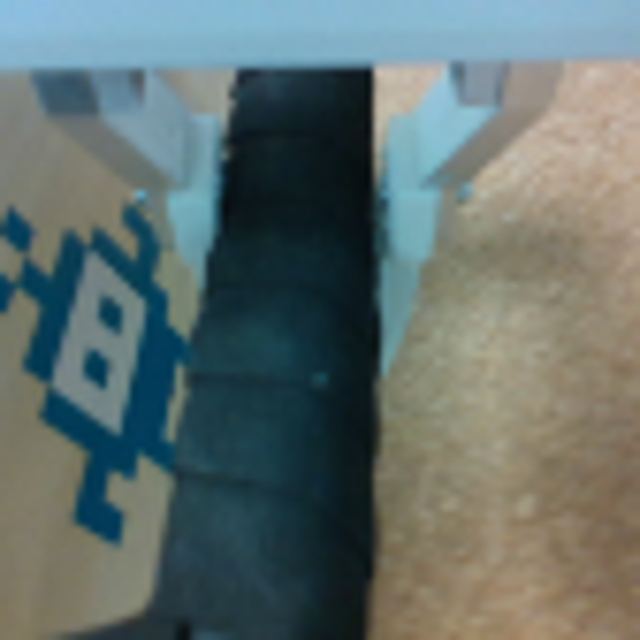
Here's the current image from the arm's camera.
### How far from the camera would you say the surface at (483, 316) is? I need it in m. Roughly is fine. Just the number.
0.28

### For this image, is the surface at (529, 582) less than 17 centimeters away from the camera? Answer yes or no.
No.

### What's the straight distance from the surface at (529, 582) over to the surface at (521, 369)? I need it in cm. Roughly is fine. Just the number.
7

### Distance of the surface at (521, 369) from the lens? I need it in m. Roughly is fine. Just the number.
0.27

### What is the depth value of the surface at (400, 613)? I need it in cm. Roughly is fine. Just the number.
24

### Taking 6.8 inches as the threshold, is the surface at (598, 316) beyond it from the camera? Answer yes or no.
Yes.

